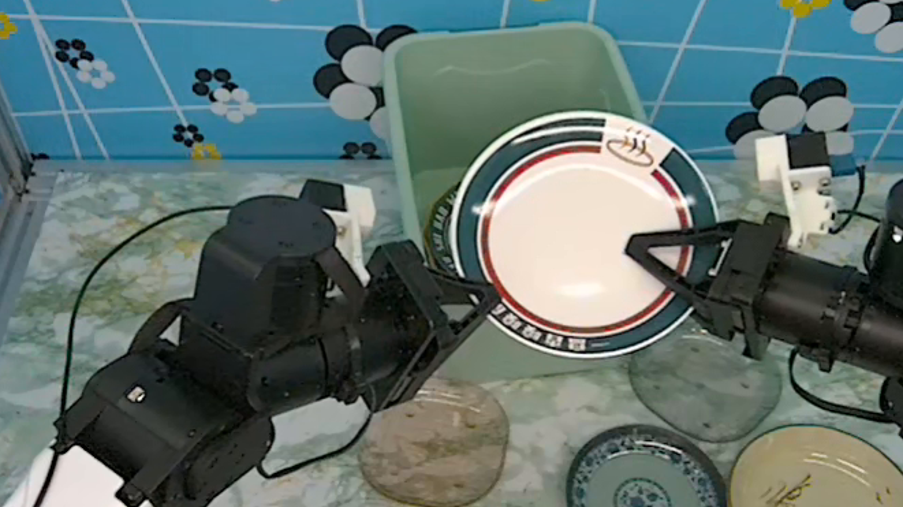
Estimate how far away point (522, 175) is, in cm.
71.6
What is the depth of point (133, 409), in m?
0.496
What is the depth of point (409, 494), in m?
0.957
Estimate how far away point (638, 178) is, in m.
0.711
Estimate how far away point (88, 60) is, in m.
1.156
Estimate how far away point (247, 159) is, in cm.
124.3
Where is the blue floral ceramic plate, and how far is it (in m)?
(646, 498), 0.953 m
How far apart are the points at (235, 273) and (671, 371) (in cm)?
66.2
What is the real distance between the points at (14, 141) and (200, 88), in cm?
24.4
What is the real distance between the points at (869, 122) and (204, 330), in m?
0.974
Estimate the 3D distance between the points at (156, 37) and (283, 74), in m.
0.148
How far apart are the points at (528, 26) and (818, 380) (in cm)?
48.6
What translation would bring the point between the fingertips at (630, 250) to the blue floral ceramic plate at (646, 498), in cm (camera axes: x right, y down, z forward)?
6.6, 23.3, 25.9
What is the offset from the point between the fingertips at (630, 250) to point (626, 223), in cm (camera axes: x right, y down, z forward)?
-0.1, -1.9, 0.8
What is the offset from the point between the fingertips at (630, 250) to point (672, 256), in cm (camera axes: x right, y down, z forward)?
2.6, 0.4, -1.4
